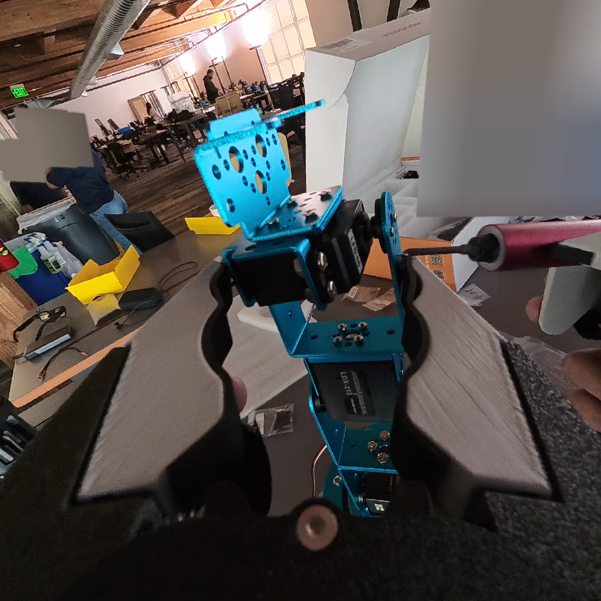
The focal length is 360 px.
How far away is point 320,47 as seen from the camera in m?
0.449

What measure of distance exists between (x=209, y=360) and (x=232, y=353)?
49.5cm

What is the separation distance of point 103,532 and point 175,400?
0.081ft

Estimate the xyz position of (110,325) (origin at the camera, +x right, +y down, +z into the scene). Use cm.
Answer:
(-69.7, 8.7, 139.0)

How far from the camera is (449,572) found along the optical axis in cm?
4.7

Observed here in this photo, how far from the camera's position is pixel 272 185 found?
0.130m

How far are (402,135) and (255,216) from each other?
29.65 inches

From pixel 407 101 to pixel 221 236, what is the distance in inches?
48.91

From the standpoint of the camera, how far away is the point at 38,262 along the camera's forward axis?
2.949m

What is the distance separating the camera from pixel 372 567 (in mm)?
48

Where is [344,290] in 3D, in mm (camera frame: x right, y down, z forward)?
(15, -4, 120)

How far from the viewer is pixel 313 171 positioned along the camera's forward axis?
56.8 centimetres

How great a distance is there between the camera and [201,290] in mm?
112

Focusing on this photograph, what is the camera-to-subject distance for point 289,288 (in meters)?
0.118

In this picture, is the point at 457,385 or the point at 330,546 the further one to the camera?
the point at 457,385

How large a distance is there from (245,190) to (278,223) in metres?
0.015

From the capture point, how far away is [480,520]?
6.1 cm

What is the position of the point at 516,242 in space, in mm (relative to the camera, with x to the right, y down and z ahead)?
(87, -23, 139)

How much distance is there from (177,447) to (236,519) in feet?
0.065
